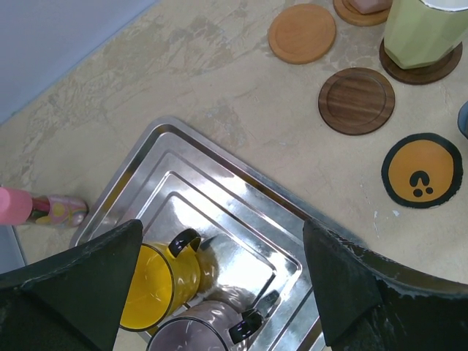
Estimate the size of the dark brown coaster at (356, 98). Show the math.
Actual size: about 8.9 cm
Opposite edges: (319, 101), (394, 101)
Size in the image = 394 - 319 = 75 px
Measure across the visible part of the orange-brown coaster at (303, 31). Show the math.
Actual size: about 9.0 cm
Opposite edges: (268, 34), (335, 34)
Size in the image = 335 - 268 = 67 px
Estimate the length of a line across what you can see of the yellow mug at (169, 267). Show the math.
Actual size: about 9.6 cm
Opposite edges: (152, 327), (179, 233)
Size in the image = sqrt((179 - 152)^2 + (327 - 233)^2) = 98 px
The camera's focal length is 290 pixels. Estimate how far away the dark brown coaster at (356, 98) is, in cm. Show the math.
Depth = focal length * actual size / size in the image = 290 * 8.9 / 75 = 34.4 cm
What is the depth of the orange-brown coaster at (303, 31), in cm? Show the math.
Depth = focal length * actual size / size in the image = 290 * 9.0 / 67 = 39.0 cm
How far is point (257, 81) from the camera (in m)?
0.397
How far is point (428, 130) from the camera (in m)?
0.332
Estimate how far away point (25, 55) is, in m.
0.453
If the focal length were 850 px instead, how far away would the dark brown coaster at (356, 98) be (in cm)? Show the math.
Depth = focal length * actual size / size in the image = 850 * 8.9 / 75 = 100.9 cm
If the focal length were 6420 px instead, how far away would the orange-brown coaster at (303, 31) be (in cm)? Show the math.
Depth = focal length * actual size / size in the image = 6420 * 9.0 / 67 = 862.4 cm
